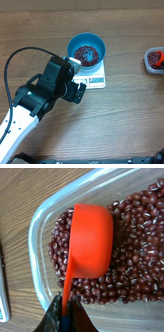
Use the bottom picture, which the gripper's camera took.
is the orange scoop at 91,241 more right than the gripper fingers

Yes.

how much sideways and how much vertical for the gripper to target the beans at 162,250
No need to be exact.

Right by 0.08 m, then up by 0.02 m.

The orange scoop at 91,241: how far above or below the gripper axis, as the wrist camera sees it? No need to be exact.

Up by 0.03 m.

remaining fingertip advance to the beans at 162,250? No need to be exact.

About 0.04 m.

